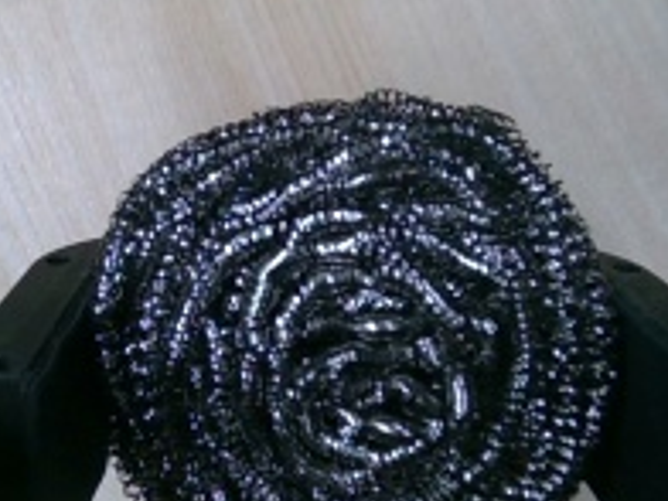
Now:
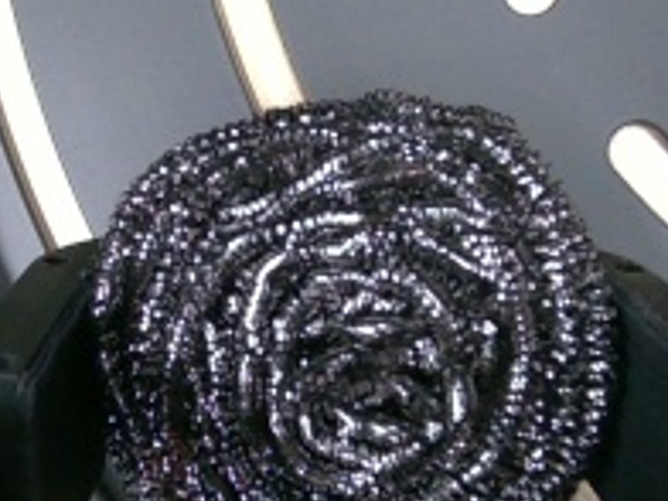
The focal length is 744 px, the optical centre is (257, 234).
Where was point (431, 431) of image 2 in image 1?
moved
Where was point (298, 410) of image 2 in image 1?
moved
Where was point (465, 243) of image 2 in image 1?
moved
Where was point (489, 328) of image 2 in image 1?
moved
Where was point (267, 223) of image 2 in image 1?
moved
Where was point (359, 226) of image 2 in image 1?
moved
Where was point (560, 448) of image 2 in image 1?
on the gripper
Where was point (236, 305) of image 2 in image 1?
moved
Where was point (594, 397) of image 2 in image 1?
on the gripper
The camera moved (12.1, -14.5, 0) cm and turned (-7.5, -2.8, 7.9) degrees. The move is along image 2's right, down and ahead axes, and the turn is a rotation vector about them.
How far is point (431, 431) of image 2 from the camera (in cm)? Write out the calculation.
In image 1: it moved, so can't triangulate
Depth by eye ≈ 6.2 cm
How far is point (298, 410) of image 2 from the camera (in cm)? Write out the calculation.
In image 1: it moved, so can't triangulate
Depth by eye ≈ 6.2 cm
